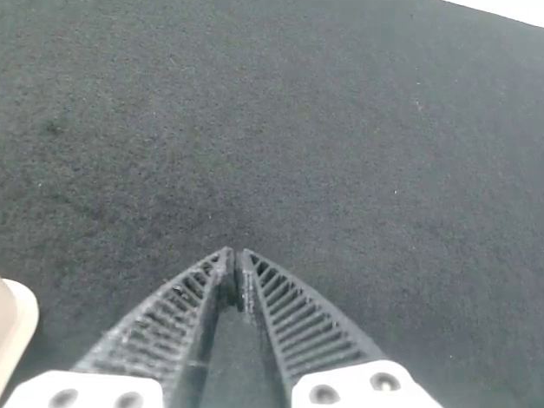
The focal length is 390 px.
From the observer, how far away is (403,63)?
305 mm

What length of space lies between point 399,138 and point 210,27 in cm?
15.6

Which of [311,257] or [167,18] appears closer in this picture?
[311,257]

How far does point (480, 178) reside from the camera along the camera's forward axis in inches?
10.21

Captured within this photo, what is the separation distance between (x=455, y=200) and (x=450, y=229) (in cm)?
2.2

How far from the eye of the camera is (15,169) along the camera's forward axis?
8.00 inches

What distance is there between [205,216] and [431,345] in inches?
5.16

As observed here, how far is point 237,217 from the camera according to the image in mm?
210

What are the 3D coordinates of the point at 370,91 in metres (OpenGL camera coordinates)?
(0.071, 0.081, -0.283)

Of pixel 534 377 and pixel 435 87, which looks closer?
pixel 534 377

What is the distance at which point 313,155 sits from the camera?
9.63 inches

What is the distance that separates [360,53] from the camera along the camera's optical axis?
0.991ft

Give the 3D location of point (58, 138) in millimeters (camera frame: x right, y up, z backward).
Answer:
(-118, 36, -216)

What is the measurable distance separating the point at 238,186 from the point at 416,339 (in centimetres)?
12.2

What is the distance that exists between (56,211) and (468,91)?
29.3 centimetres

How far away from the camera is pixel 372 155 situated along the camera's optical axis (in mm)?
254

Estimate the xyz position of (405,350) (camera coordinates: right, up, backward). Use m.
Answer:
(0.066, -0.072, -0.197)

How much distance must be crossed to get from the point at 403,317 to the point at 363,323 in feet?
0.072

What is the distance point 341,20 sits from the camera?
31.8 centimetres

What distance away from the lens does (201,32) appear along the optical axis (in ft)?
0.917
